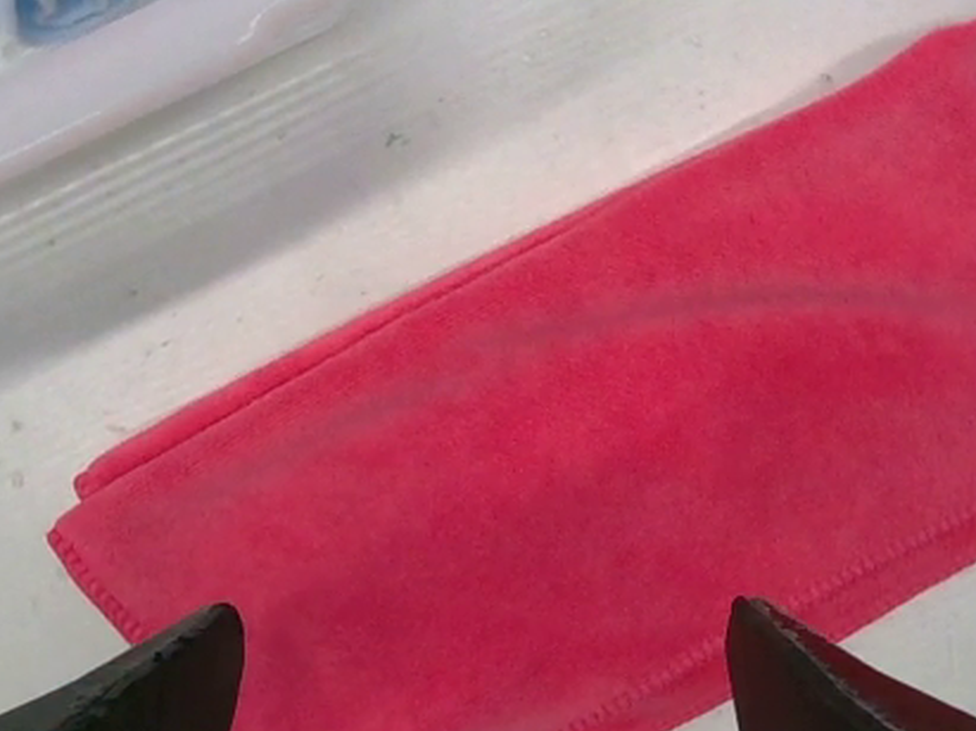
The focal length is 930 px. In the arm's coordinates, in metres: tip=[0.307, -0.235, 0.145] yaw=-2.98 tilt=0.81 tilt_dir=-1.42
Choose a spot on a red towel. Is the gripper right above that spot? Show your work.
Red towel: at (810, 369)
Going straight down, the gripper lands at: (498, 532)
Error right in the picture ≈ 0.089 m
Error up in the picture ≈ 0.047 m
Picture right, in the arm's axes = (cos(yaw), sin(yaw)) = (cos(-2.98), sin(-2.98)) = (-0.987, -0.161)
Picture up, in the arm's axes = (-sin(yaw), cos(yaw)) = (0.161, -0.987)
Move = error right * picture right + error up * picture up = 0.089 * (-0.987, -0.161) + 0.047 * (0.161, -0.987) = (-0.080, -0.061) m
Target = tip + move = (0.307, -0.235) + (-0.080, -0.061) = (0.227, -0.296) m
Distance to move = sqrt((-0.080)^2 + (-0.061)^2) = 0.101 m
Lined up (within 0.02 m)? 0.101 >= 0.02, so no
